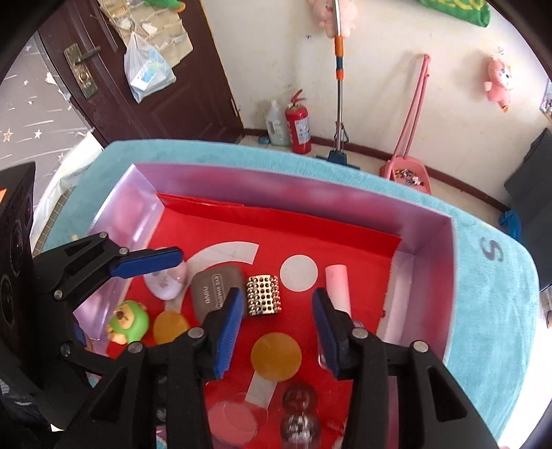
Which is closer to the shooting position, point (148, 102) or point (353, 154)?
point (148, 102)

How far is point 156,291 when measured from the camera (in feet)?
0.563

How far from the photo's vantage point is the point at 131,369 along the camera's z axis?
1.98 inches

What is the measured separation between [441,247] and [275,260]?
134 mm

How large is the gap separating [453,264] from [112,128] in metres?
0.971

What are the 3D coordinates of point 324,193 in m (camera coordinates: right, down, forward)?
(0.032, -0.032, 0.140)

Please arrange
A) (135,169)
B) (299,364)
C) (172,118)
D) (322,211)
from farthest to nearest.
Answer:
(172,118) > (135,169) > (322,211) > (299,364)

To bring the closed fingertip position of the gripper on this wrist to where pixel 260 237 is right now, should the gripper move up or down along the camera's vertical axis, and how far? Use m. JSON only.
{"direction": "up", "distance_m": 0.039}

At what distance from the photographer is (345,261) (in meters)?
0.169

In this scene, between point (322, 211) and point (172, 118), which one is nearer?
point (322, 211)

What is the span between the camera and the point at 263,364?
134 millimetres

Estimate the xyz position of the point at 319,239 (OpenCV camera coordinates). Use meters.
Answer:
(0.036, 0.000, 0.178)

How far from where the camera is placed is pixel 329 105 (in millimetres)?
947

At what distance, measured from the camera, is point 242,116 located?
1.257 metres

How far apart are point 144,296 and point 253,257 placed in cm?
13.2

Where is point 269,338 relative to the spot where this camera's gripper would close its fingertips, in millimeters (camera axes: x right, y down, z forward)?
(-6, 36, 13)

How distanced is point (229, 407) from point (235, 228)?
0.167m

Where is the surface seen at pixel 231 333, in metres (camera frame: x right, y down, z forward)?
(-0.020, 0.042, 0.087)

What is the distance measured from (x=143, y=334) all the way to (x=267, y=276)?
0.454 ft

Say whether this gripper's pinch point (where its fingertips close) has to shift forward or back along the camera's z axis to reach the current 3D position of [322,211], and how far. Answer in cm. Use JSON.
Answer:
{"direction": "forward", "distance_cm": 2.6}

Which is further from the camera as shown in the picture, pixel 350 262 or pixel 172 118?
pixel 172 118

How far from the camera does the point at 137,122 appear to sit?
2.106 feet

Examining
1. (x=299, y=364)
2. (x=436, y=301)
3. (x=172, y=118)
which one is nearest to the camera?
(x=436, y=301)

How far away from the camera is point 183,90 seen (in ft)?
2.542

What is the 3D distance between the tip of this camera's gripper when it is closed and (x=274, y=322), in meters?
0.045

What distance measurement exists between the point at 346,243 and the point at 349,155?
1.165m

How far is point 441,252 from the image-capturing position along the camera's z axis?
108mm
